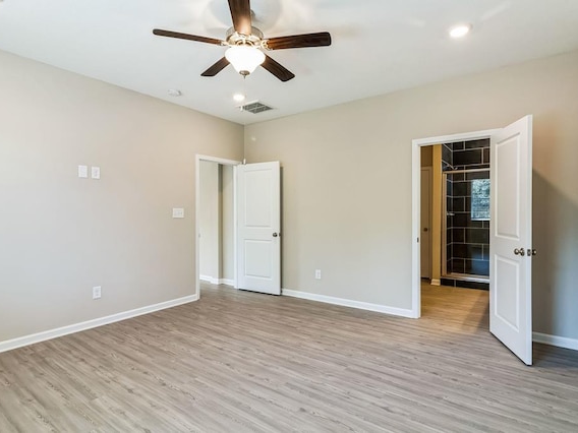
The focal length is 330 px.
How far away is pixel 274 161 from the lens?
5.22 meters

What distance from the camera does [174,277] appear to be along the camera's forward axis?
448 centimetres

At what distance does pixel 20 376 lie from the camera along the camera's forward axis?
8.22 ft

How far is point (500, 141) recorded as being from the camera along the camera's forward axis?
3295 millimetres

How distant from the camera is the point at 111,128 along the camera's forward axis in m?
3.78

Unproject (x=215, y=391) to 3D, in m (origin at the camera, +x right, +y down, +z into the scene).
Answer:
(-0.52, 1.23, 2.32)

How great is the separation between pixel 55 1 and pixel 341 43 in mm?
2182

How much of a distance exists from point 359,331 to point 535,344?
1638mm

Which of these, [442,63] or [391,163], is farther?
[391,163]

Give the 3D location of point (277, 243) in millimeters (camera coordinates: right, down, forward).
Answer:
(-180, 410, 5059)

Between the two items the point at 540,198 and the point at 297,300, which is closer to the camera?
the point at 540,198

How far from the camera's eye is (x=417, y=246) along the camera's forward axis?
3979 millimetres

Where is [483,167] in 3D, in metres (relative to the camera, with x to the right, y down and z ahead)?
(3.67, -0.93, 6.41)

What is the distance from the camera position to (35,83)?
318 centimetres

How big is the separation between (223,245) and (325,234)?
6.80 ft

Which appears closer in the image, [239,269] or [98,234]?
[98,234]

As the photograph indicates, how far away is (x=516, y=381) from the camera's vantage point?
250 cm

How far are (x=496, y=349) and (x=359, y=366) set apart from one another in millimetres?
1351

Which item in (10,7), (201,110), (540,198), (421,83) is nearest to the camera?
(10,7)

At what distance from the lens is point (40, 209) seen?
3.20m

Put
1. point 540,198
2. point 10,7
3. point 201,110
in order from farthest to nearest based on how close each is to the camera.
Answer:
1. point 201,110
2. point 540,198
3. point 10,7

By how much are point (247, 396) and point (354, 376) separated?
835 millimetres

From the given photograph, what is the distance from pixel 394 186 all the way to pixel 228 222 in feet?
9.66
